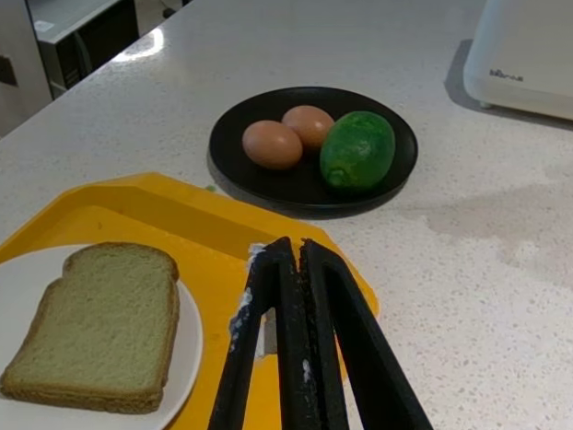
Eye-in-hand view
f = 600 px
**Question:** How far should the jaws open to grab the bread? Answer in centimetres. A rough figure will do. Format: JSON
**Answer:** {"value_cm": 10}

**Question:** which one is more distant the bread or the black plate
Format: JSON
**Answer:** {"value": "black plate"}

